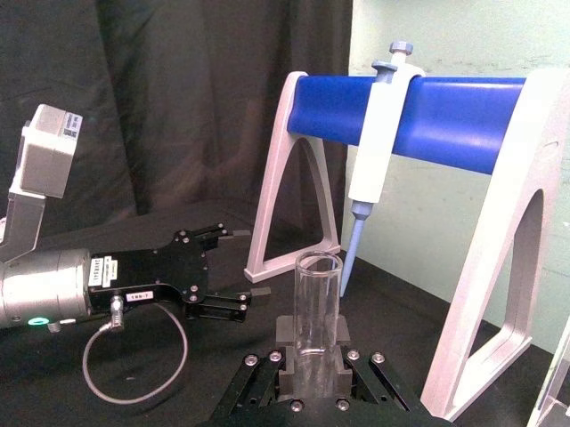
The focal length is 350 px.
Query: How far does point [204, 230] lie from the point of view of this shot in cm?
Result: ~35.9 cm
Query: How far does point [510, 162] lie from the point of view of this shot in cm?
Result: ~23.6 cm
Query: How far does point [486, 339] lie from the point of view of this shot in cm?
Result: ~39.7 cm
